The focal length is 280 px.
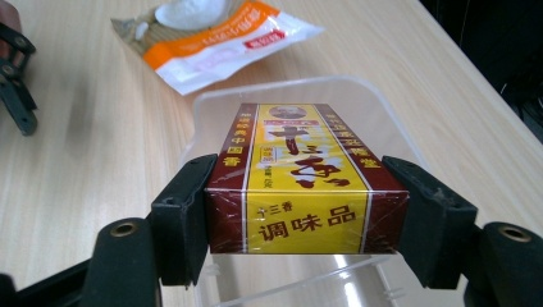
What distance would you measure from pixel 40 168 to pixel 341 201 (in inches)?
10.67

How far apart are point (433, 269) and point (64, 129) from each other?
305 mm

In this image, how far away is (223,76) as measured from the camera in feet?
0.746

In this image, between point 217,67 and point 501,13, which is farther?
point 501,13

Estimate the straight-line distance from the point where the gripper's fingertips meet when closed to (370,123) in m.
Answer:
0.116

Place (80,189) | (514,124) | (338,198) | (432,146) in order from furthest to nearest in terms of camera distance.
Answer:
(514,124) > (432,146) > (80,189) > (338,198)

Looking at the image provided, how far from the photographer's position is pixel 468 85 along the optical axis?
0.352 m

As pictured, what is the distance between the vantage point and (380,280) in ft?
0.708

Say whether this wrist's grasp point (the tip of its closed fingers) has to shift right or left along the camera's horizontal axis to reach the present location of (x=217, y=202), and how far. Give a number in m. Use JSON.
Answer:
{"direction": "left", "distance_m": 0.023}

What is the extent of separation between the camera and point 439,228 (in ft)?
0.215

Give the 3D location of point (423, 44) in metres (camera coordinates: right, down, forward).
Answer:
(0.213, -0.154, 0.388)

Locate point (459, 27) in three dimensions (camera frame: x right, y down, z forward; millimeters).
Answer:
(815, -548, 1199)

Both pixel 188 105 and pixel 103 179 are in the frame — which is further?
pixel 188 105

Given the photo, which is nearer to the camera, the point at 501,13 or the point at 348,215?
the point at 348,215

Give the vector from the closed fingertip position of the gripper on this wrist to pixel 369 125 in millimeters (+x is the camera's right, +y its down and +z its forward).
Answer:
(64, -27, 95)

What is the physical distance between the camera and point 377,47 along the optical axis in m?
0.371

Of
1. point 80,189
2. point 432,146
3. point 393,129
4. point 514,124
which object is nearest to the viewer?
point 393,129

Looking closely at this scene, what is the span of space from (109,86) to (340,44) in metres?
0.281

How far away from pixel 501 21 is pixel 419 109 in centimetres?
112.5

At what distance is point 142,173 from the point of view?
0.800 ft

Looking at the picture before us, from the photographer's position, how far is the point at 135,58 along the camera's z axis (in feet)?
1.030

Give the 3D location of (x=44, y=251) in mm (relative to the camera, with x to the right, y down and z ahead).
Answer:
(-168, 72, 204)

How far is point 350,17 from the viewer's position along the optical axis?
40.2 cm

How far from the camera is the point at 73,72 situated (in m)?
0.295

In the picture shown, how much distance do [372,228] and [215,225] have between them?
4.3 centimetres

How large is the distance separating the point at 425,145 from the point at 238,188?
0.281 meters

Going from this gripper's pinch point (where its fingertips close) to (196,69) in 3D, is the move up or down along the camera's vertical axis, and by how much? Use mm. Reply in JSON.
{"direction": "up", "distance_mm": 79}
